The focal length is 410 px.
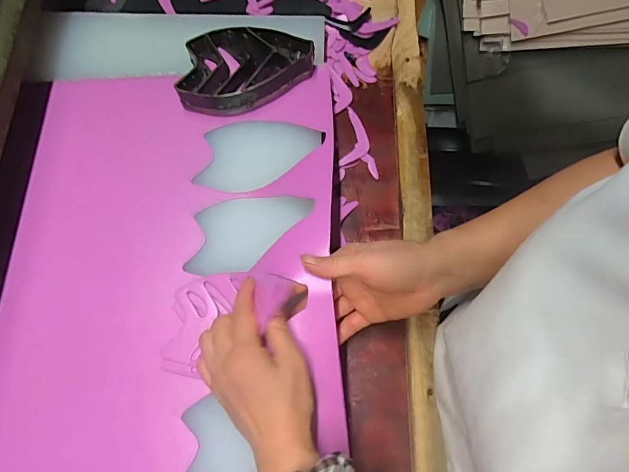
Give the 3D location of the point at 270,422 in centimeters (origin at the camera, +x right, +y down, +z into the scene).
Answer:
(-3.2, 13.8, 30.3)

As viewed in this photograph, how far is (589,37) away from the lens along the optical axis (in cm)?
61.0

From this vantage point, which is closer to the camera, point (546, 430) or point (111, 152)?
point (546, 430)

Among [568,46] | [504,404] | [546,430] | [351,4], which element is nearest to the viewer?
[546,430]

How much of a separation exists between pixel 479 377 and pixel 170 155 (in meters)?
0.38

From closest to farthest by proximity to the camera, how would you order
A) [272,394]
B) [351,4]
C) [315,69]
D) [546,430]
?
1. [546,430]
2. [272,394]
3. [315,69]
4. [351,4]

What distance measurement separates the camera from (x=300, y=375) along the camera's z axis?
0.33 m

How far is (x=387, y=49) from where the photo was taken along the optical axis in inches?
20.75

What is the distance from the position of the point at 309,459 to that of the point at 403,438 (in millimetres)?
140

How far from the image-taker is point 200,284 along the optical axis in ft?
1.31

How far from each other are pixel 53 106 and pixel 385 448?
517 mm

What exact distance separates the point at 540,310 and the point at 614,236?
0.174 ft

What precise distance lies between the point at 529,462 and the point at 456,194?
3.705 feet

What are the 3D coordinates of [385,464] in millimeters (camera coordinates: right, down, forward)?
(68, 217, 389)

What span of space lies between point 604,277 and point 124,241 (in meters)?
0.43

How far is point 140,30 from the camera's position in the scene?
512 mm

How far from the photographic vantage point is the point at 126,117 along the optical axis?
479 millimetres

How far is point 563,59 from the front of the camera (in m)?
0.64

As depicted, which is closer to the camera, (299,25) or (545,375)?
(545,375)

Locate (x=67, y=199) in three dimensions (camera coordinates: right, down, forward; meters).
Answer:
(-0.282, -0.042, 0.468)

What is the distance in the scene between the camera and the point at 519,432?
210mm

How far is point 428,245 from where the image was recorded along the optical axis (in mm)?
344

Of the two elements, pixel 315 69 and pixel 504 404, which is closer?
pixel 504 404
